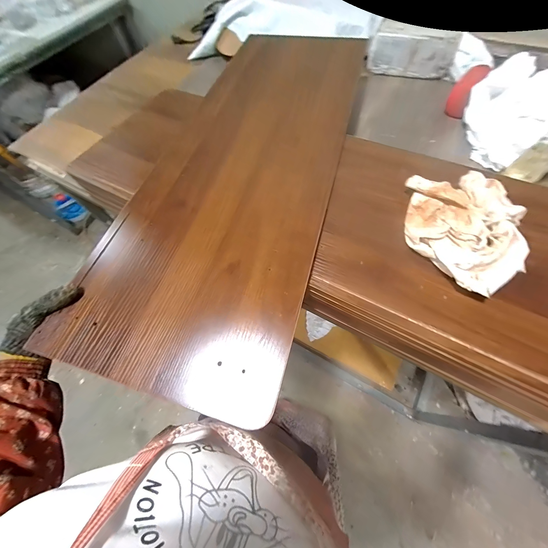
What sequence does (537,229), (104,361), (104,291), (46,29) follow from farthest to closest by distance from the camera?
(46,29)
(537,229)
(104,291)
(104,361)

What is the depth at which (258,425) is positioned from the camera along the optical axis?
26.5 cm

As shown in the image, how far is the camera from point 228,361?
302 millimetres

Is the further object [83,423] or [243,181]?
[83,423]

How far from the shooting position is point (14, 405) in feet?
0.974

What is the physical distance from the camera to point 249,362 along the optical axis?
298 millimetres

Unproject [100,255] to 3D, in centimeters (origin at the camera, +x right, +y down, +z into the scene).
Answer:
(-28.0, -3.0, 38.0)

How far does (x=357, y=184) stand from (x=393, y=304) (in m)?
0.239

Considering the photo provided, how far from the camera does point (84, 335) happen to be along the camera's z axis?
0.325 m

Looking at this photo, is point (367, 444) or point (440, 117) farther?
point (367, 444)

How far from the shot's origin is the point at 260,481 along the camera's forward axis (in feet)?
0.726

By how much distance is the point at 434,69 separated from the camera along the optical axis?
0.698 metres

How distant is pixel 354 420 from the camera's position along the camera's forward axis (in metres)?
1.100

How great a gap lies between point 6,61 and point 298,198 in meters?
1.386

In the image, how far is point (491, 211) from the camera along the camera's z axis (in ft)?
1.148

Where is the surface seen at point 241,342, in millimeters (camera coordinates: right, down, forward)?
(-43, 90, 309)

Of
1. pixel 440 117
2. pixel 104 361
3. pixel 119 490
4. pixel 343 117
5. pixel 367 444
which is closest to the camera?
pixel 119 490

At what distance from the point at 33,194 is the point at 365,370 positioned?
6.362 ft

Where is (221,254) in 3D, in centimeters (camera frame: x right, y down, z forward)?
(-8.3, -3.0, 36.9)

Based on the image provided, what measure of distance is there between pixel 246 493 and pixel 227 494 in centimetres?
1.7

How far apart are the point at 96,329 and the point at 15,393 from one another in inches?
4.50

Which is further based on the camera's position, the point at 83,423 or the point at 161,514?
the point at 83,423

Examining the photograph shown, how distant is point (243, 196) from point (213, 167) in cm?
10.3
